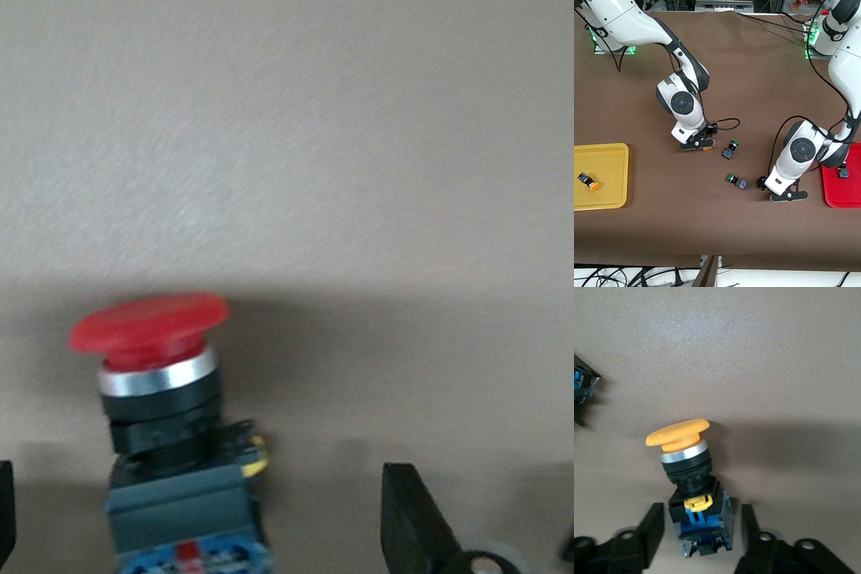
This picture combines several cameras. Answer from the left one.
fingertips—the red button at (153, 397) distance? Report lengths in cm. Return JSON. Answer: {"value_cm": 3.6}
